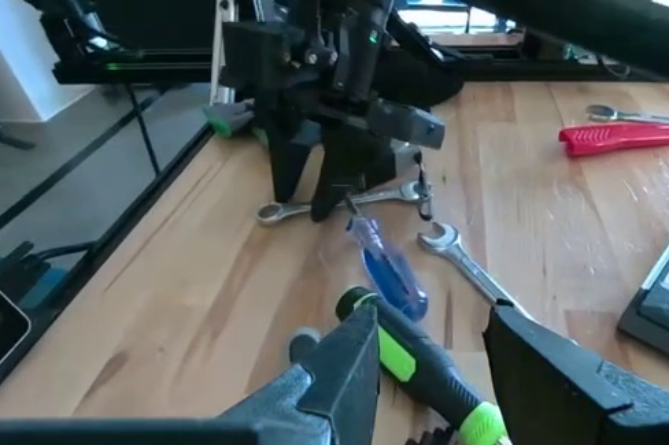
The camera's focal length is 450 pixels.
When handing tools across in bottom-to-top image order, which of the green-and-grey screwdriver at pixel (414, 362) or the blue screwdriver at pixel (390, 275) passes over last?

the blue screwdriver

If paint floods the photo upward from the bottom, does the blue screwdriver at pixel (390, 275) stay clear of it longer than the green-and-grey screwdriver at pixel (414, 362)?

yes

